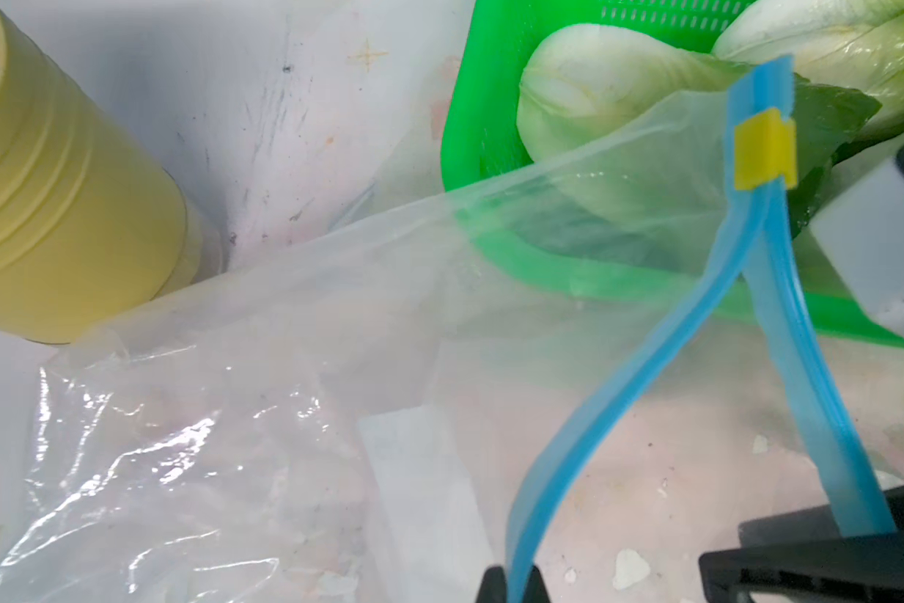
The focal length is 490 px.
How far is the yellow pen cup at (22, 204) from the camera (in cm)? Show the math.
True size ≈ 12.8 cm
Endpoints: (22, 33), (22, 336)
Size in pixels = 336 − 33 = 303 px
Distance from the camera = focal length × true size / size in pixels = 490 × 12.8 / 303 = 20.7 cm
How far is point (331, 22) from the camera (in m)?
0.38
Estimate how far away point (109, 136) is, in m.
0.23
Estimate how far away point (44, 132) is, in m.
0.19
